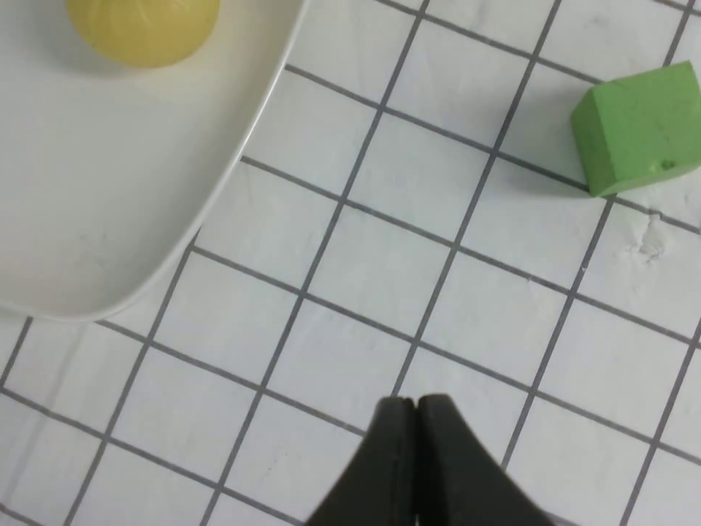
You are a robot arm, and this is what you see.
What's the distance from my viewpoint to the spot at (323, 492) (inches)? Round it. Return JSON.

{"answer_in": 10}

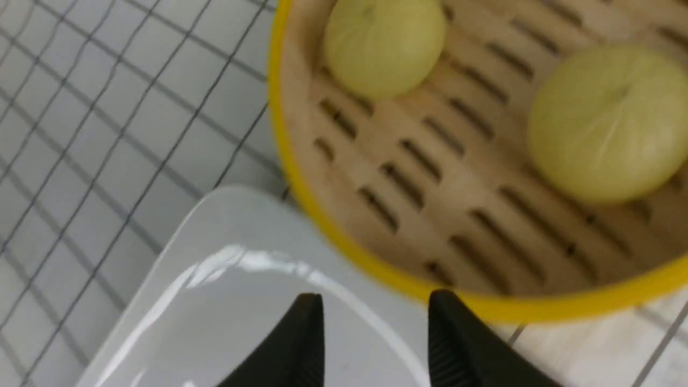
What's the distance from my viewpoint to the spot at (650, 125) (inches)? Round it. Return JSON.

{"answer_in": 7}

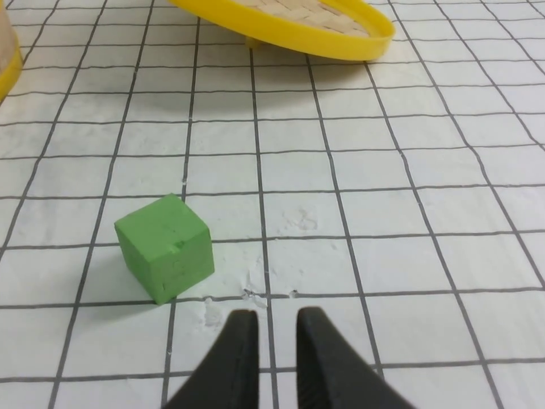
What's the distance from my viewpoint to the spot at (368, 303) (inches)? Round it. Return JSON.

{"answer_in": 10}

